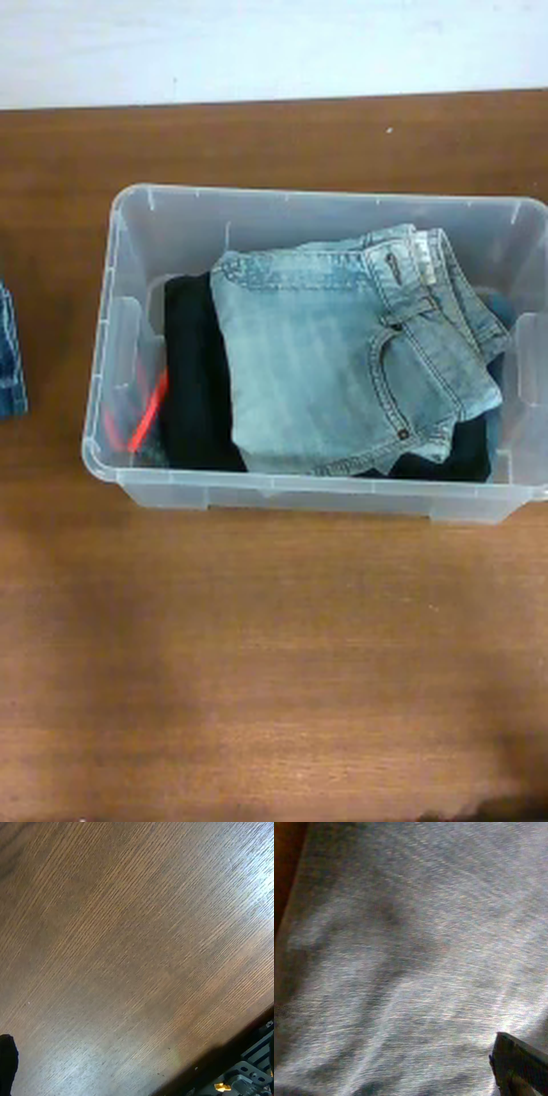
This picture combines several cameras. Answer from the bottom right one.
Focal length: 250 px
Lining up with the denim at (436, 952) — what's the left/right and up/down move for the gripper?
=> right 2.8 cm, up 2.7 cm
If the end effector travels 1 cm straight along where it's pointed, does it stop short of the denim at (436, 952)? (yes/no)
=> yes
